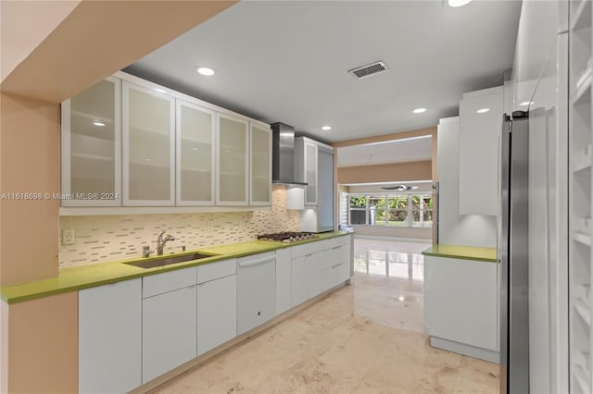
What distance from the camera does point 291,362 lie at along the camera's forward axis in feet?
8.60

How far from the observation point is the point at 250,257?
3.07m

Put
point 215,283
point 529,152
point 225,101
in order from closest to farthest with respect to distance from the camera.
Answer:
point 529,152 < point 215,283 < point 225,101

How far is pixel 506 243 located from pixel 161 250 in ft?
8.94

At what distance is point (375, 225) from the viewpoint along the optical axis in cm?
1108

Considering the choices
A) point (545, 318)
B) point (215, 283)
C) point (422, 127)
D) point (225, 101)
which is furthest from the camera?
point (422, 127)

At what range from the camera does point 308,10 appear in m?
1.71

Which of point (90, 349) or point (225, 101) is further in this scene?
point (225, 101)

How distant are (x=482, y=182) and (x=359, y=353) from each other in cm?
198

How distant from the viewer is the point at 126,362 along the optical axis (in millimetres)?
2043

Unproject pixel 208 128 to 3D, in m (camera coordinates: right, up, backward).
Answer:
(-0.91, 0.71, -3.00)

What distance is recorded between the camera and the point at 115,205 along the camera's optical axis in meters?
2.25

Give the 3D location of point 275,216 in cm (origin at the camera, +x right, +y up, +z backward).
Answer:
(-32, -30, -446)

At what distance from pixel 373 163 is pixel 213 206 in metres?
7.36

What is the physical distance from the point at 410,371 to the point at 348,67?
2611mm

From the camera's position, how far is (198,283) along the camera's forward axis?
2.53m

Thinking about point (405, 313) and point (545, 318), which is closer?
point (545, 318)

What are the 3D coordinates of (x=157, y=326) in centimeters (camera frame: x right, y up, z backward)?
(-106, -99, -224)

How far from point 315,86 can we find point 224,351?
2700 millimetres

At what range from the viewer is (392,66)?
2404mm

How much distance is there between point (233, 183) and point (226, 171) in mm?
157

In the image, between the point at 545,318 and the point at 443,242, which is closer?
the point at 545,318

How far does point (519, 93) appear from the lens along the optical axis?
4.82 feet
